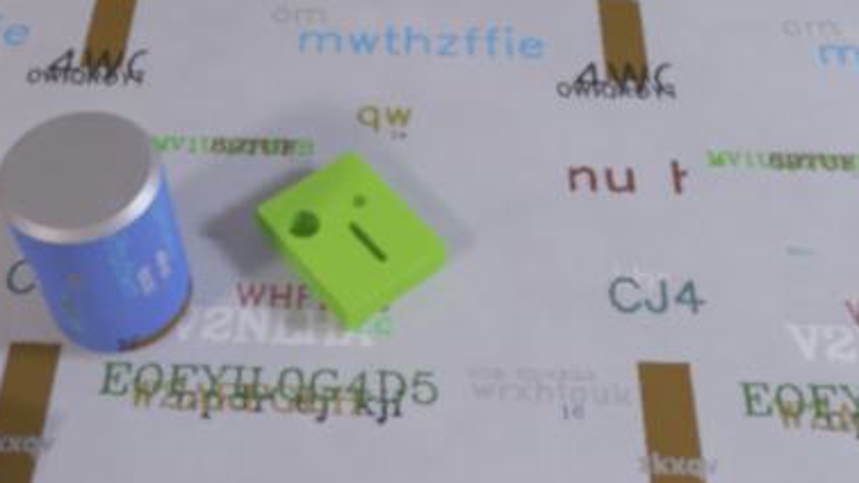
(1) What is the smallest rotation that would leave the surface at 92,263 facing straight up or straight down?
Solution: 90 deg
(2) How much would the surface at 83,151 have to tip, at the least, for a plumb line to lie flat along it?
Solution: 90 deg
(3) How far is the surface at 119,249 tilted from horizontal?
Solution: 90 deg
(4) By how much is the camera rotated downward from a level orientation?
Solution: 56 deg
